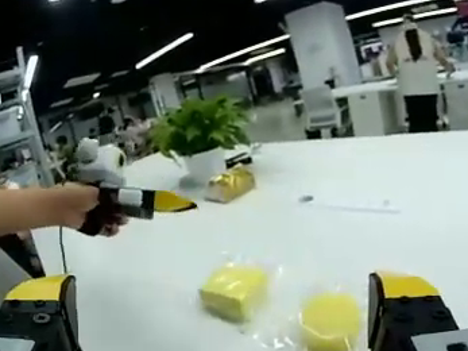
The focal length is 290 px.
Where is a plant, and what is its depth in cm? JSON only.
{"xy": [205, 124], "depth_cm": 95.1}
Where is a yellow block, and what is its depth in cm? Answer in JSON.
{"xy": [235, 289], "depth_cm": 36.5}
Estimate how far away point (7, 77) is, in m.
1.86
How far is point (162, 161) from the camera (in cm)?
178.4
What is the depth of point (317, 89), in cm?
330.0
